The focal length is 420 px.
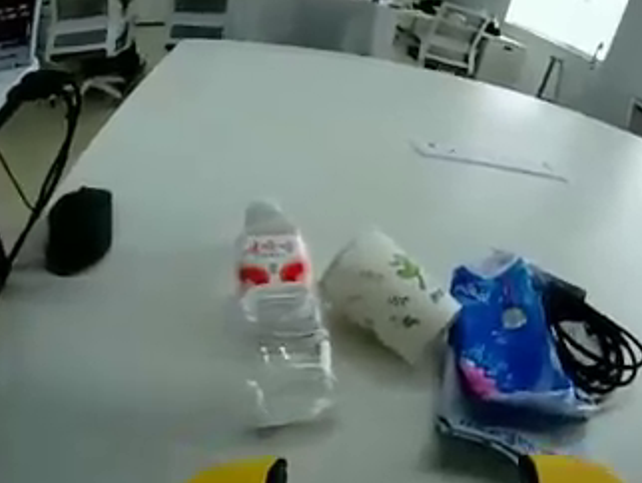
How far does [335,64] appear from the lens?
3.015 ft

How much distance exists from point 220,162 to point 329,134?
0.577ft

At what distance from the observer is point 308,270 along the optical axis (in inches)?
10.38

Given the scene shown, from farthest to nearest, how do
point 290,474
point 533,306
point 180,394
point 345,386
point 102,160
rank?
point 102,160 > point 533,306 > point 345,386 > point 180,394 > point 290,474

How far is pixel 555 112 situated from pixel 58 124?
2633 mm

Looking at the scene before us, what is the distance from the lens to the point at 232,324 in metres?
0.286

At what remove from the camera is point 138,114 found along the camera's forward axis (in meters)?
0.550

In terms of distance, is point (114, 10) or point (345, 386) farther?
point (114, 10)

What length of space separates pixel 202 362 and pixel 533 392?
213 mm

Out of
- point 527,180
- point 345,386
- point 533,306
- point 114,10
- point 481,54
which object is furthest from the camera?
point 481,54

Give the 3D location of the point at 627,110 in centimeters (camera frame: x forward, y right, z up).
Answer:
(245.0, 222.7, 105.7)

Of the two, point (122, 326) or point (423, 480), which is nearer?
point (423, 480)

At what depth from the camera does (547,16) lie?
3.344 m

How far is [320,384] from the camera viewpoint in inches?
9.82

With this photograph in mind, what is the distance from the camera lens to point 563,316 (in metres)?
0.322

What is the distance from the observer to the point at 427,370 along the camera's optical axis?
0.276 meters

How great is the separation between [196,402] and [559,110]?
1297 mm

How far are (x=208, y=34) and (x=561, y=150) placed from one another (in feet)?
7.179

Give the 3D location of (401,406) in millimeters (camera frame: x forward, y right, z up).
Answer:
(250, 49, -105)

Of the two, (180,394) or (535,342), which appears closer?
(180,394)

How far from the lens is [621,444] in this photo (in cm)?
23.0

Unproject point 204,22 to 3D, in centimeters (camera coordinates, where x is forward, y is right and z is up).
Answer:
(222.5, -74.7, 129.5)

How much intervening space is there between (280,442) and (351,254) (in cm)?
12.3
